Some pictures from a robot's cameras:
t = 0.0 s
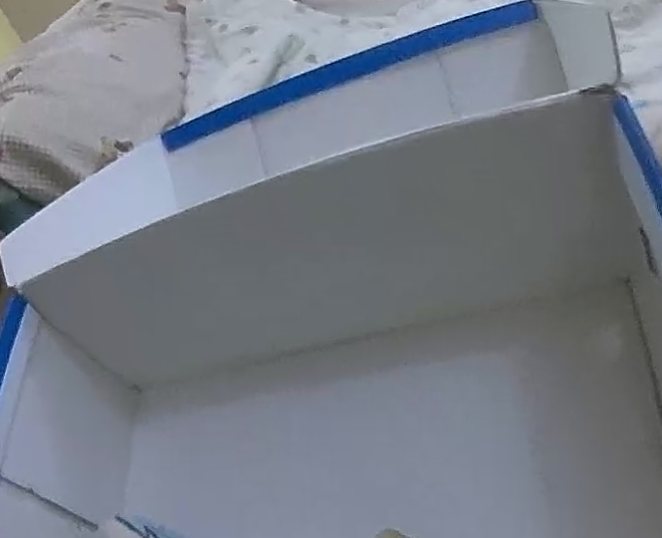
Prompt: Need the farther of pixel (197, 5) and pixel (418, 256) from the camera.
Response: pixel (197, 5)

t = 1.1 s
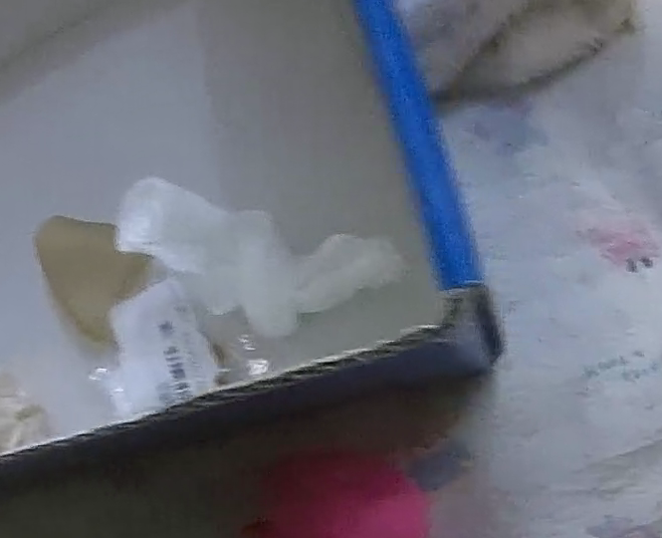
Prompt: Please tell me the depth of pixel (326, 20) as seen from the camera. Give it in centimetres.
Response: 22.6cm

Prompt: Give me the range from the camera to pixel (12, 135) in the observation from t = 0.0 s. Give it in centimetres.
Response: 59.2cm

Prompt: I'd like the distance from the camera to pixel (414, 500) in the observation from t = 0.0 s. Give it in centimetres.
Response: 27.2cm

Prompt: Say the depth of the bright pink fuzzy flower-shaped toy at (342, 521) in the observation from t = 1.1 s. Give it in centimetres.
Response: 14.5cm

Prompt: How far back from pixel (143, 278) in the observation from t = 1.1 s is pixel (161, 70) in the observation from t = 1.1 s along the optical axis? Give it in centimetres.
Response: 3.4cm

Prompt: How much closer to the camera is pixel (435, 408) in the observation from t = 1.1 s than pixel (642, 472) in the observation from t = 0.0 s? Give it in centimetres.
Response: 5.8cm

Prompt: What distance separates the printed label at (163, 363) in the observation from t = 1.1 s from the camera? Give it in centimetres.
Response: 19.6cm

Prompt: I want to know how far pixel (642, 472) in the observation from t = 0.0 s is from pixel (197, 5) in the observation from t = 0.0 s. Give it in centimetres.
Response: 107.4cm

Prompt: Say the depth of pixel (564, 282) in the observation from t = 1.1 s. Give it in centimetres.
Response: 17.9cm

